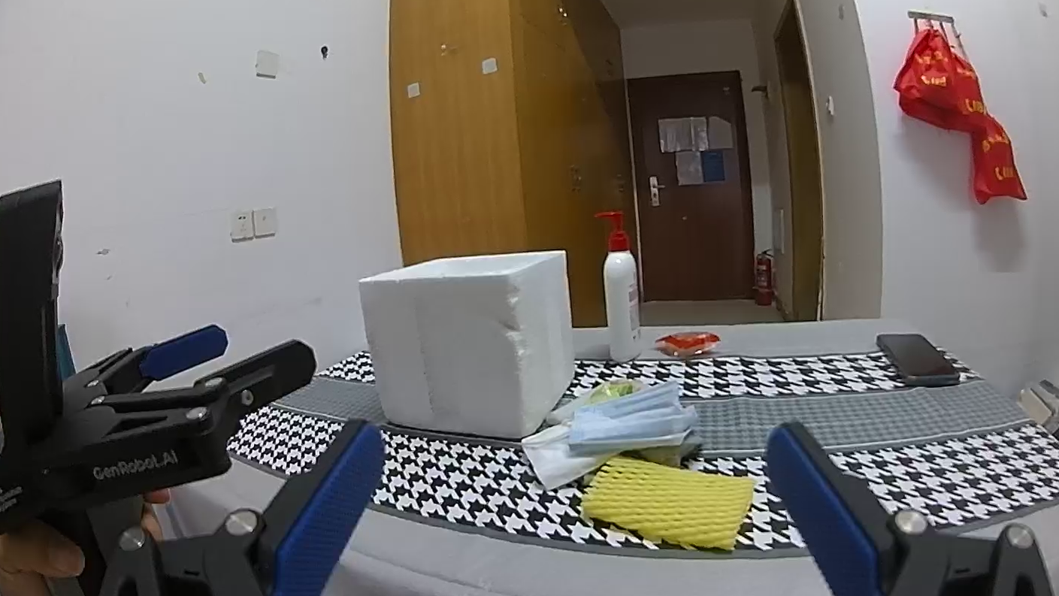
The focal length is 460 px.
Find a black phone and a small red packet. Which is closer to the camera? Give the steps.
Black phone: pixel (918, 361), depth ~ 44.2 cm
Small red packet: pixel (684, 343), depth ~ 60.5 cm
Comparison: 44.2 < 60.5
Closer to the camera: black phone
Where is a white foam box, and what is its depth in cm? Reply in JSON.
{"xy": [470, 340], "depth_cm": 41.3}
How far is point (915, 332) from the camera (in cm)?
56.0
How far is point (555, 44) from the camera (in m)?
2.047
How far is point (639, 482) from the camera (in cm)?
30.5
